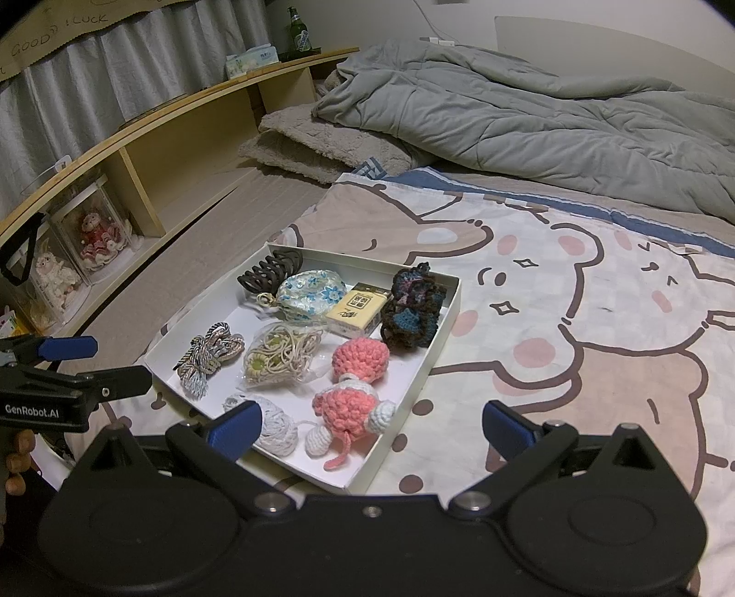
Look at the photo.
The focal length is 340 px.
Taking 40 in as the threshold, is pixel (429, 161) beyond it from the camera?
no
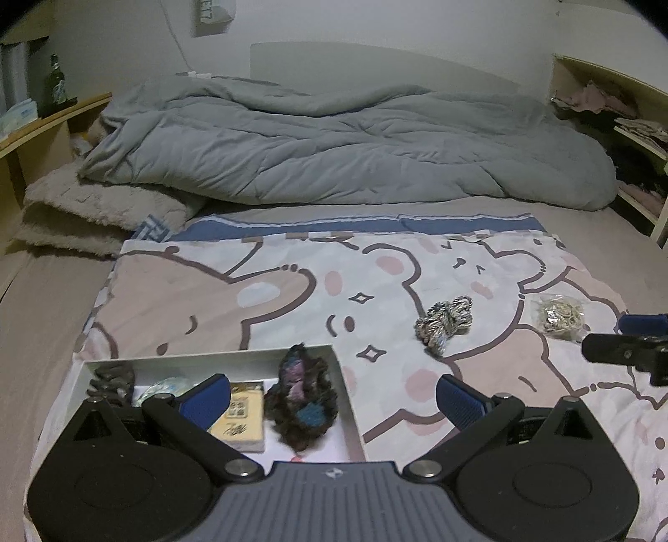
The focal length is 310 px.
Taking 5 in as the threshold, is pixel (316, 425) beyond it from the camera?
yes
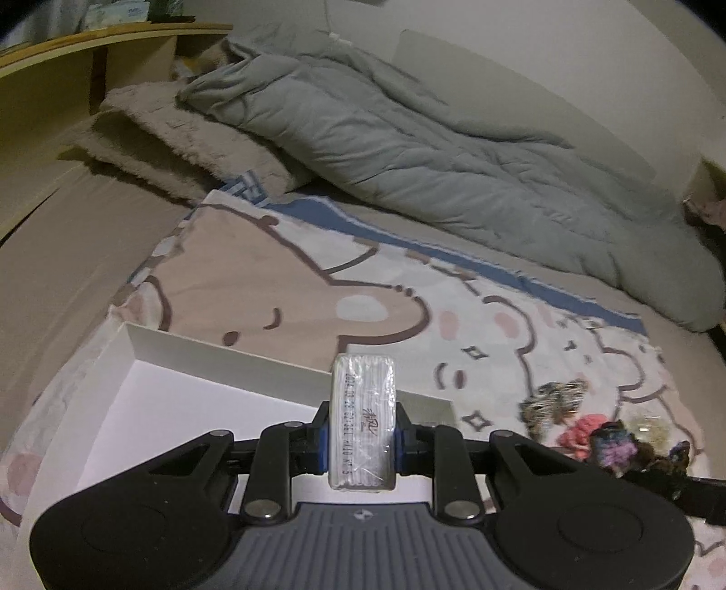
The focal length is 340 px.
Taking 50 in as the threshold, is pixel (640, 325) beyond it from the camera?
no
